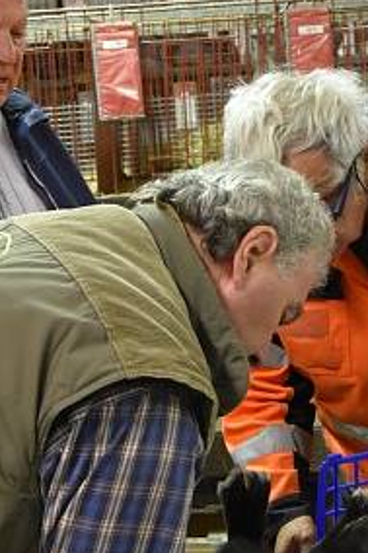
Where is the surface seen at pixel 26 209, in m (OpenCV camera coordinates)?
(-0.34, -0.15, 2.21)

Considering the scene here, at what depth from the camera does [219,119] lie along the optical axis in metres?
4.37

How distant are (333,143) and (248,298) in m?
0.63

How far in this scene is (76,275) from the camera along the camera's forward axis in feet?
3.34

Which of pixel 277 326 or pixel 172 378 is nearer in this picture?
pixel 172 378

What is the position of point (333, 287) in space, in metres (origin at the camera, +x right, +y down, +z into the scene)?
(0.27, 0.02, 1.85)

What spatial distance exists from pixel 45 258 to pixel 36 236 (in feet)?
0.16

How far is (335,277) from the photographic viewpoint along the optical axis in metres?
1.85

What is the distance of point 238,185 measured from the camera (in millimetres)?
1160

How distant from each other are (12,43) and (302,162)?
33.6 inches

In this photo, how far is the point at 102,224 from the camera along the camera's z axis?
1109 mm

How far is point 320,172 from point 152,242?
667 millimetres

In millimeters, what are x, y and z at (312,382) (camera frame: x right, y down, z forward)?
(242, 199, 1915)

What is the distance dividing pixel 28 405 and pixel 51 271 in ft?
0.47

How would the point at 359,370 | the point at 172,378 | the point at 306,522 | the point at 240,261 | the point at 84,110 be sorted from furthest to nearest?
the point at 84,110
the point at 359,370
the point at 306,522
the point at 240,261
the point at 172,378

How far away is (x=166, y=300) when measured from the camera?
1039mm

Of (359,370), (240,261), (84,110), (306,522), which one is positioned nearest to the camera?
(240,261)

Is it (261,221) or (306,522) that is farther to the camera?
(306,522)

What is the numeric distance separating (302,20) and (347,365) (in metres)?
2.58

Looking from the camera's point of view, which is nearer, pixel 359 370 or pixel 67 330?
pixel 67 330

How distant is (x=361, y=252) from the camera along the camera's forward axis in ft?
6.02

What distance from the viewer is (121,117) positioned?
13.8ft

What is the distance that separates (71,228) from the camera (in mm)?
1099
